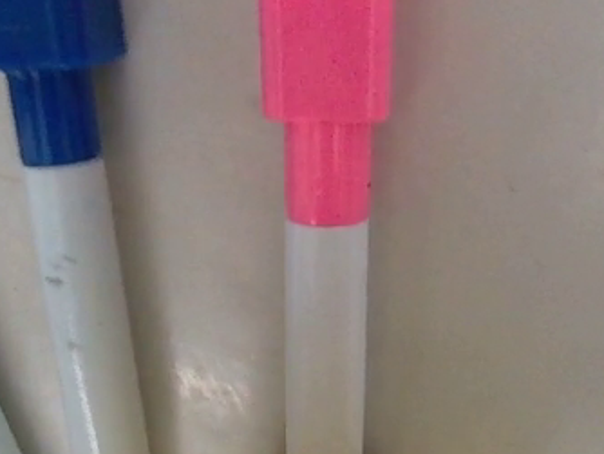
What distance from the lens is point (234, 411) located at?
9.2 cm

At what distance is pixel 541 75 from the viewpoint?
0.073 meters

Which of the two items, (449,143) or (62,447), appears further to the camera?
(62,447)

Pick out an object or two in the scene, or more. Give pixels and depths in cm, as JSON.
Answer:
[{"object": "pink-capped pen", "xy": [328, 378], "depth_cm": 8.0}, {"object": "blue-capped pen", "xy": [84, 362], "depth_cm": 8.5}]

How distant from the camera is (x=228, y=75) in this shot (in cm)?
8.0

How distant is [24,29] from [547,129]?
5.4cm

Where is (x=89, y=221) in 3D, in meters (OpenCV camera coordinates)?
(-0.024, -0.001, 0.080)

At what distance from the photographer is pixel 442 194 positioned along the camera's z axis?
78 mm

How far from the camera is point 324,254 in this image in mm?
75

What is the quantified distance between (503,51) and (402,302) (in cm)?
3.0

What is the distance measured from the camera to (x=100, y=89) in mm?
83

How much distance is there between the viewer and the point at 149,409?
0.094m

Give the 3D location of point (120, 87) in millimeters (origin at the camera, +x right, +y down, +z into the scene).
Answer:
(-21, -16, 83)

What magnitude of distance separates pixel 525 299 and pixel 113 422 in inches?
2.04

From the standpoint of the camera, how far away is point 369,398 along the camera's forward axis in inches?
3.44

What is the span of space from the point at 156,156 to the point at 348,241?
1.01 inches

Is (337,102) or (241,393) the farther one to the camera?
(241,393)
